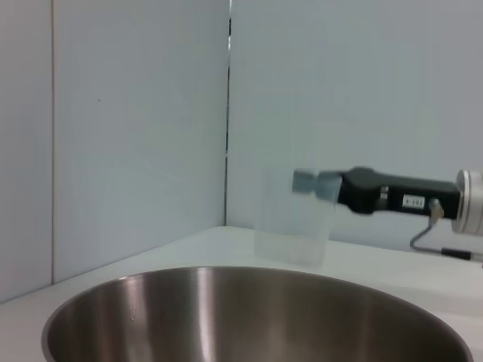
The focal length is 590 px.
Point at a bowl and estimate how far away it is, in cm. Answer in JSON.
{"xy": [256, 322], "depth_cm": 40.9}
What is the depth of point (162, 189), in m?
0.834
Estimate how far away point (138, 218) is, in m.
0.789
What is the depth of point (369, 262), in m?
0.780
